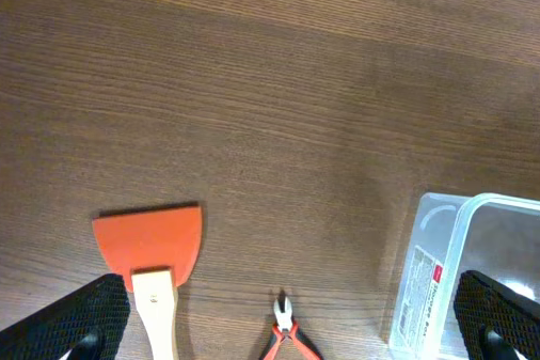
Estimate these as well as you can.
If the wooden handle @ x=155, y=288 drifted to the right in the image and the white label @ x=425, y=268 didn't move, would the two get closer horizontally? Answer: Yes
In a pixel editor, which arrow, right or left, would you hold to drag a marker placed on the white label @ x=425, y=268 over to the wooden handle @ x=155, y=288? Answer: Left
